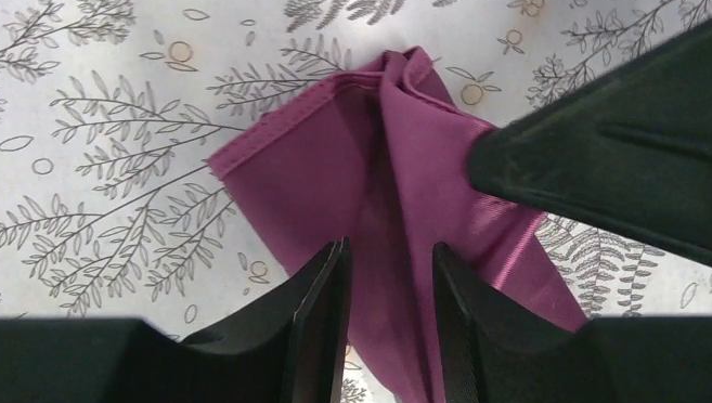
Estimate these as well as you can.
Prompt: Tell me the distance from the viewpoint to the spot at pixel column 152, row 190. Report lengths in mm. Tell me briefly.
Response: The distance between the lens and the spot at pixel column 152, row 190 is 174 millimeters.

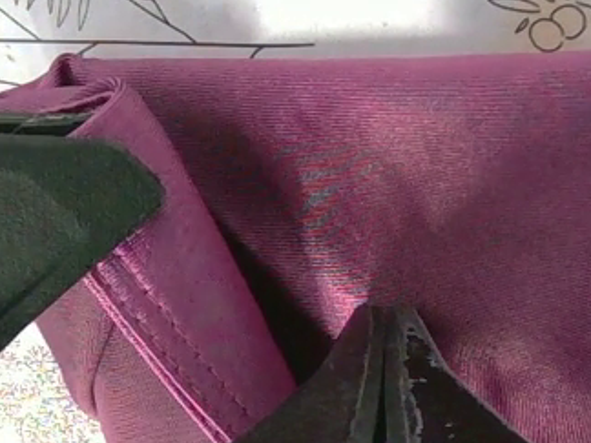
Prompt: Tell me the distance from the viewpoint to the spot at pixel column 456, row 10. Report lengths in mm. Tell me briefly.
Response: The distance between the lens and the spot at pixel column 456, row 10 is 118 millimeters.

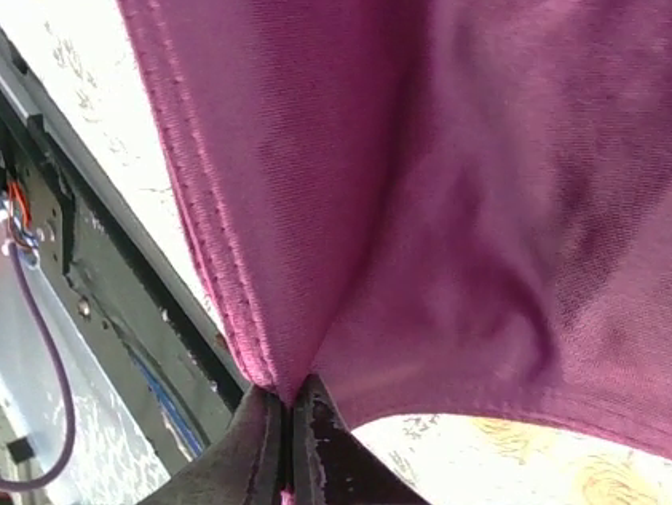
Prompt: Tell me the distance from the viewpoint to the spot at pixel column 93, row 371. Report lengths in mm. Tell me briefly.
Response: The distance between the lens and the spot at pixel column 93, row 371 is 484 millimeters.

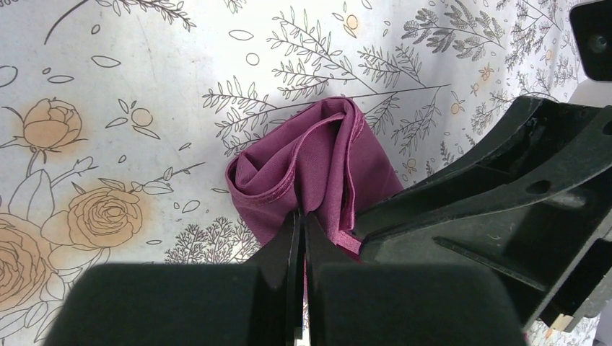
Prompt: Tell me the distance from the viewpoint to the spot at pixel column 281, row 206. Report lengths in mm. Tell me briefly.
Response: The distance between the lens and the spot at pixel column 281, row 206 is 137 millimeters.

